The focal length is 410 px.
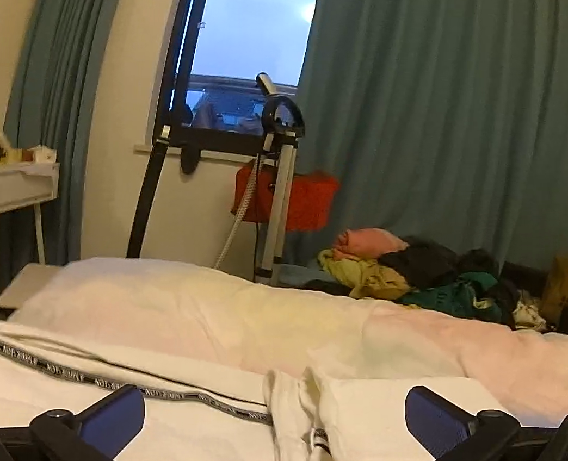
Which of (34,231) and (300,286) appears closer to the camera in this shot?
(300,286)

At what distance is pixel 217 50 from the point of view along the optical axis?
1916 millimetres

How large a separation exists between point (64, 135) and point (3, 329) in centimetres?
167.0

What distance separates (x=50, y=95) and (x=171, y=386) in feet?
6.26

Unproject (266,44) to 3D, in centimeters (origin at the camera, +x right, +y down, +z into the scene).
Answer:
(-8.0, -94.1, 188.6)

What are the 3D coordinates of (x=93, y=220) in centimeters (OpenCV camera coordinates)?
(-96.0, -7.5, 190.5)

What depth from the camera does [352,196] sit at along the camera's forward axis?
5.840 feet

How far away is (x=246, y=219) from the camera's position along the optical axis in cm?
147.4

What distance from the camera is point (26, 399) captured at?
314mm

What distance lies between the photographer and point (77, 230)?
1.84 m

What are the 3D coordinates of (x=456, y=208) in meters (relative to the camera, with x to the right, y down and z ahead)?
(0.787, -0.120, 1.750)

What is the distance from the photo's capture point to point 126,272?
0.70 m

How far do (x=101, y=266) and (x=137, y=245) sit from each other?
16.68 inches

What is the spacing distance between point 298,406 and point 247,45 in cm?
187.5

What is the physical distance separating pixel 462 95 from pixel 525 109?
33.0 cm

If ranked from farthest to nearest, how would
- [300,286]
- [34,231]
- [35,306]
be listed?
[34,231] → [300,286] → [35,306]

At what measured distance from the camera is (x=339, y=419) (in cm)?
40.4

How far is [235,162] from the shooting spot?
1862 mm

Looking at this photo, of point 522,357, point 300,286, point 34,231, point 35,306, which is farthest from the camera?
point 34,231

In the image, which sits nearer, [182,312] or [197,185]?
[182,312]

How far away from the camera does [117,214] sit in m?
1.91

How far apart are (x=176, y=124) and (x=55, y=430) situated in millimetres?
2027
